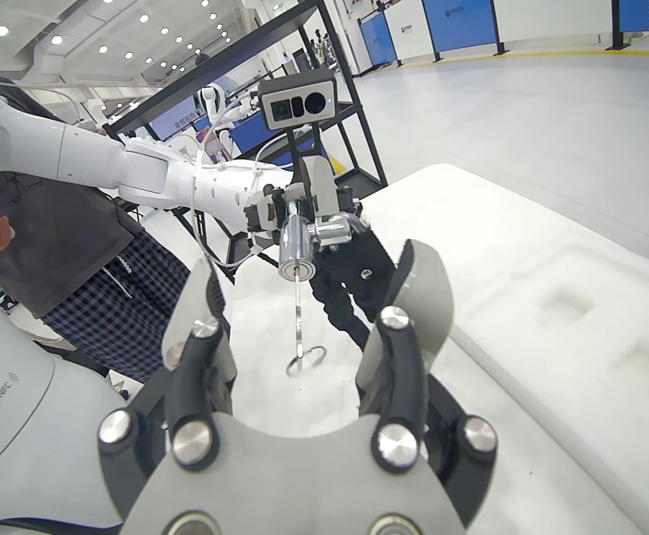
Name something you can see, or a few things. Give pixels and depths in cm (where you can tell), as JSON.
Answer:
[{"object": "keyhole", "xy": [296, 272], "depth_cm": 13.4}, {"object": "key", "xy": [298, 309]}, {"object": "wire ring", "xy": [304, 359]}, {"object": "black cable", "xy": [349, 291]}, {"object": "lock", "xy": [296, 246], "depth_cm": 13.3}]

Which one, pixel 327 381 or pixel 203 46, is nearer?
pixel 327 381

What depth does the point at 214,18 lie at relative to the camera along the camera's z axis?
16.748 feet

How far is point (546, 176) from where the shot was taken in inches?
52.54

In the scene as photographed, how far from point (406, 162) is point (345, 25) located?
4.256 meters

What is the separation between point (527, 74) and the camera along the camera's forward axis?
7.563ft

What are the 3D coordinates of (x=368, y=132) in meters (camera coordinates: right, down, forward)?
(0.156, -0.496, 0.972)

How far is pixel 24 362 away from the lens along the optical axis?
28.1cm

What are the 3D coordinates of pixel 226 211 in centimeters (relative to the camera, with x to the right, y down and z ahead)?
(-15.2, -8.5, 40.0)

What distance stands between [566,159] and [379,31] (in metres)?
4.596

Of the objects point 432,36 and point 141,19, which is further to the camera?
point 141,19

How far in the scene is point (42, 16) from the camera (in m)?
3.235

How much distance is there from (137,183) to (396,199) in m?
0.544

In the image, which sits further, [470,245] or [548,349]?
[470,245]

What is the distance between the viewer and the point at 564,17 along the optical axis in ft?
7.387

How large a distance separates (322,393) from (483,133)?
86.43 inches

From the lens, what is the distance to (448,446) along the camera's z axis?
0.070m

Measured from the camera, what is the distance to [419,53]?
3.994m
